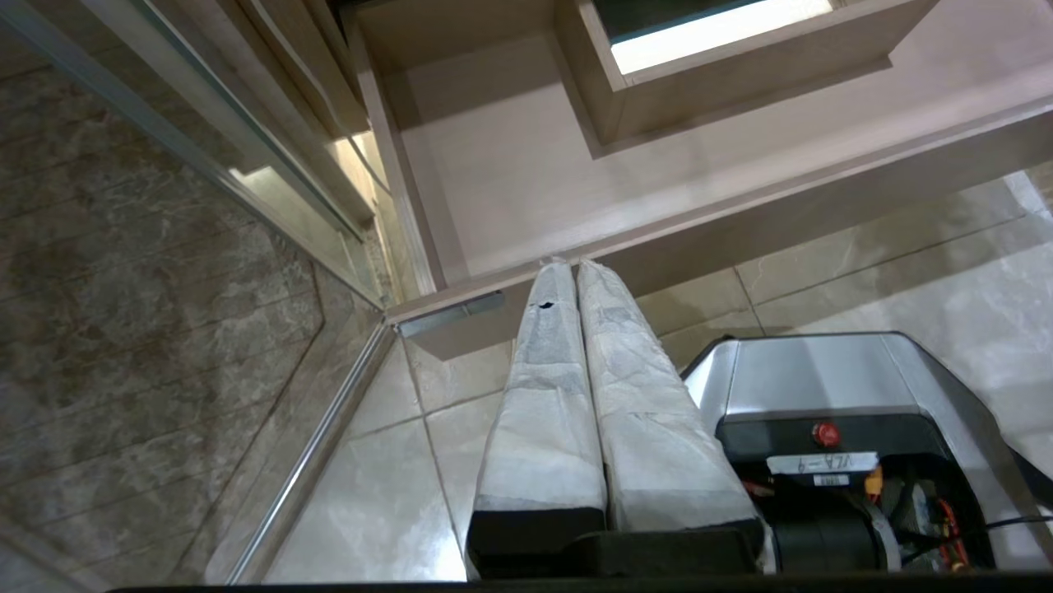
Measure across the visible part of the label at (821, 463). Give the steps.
Real span ≈ 12.7 cm
Edge pixels: (767, 465), (878, 461)
Span in the image = √((878 − 767)² + (465 − 461)²) = 111 px
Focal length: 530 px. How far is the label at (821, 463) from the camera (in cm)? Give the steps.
Depth = focal length × real span ÷ span in the image = 530 × 12.7 ÷ 111 = 60.6 cm
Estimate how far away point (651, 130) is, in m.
0.704
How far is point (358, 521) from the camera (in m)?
0.835
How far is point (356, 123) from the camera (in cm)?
75.2
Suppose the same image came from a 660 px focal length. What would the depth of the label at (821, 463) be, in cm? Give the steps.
Depth = focal length × real span ÷ span in the image = 660 × 12.7 ÷ 111 = 75.5 cm
